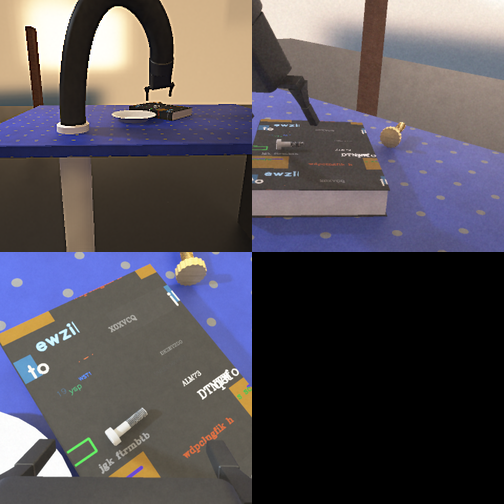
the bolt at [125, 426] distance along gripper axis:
3.1 cm
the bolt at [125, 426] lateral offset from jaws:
0.6 cm to the left
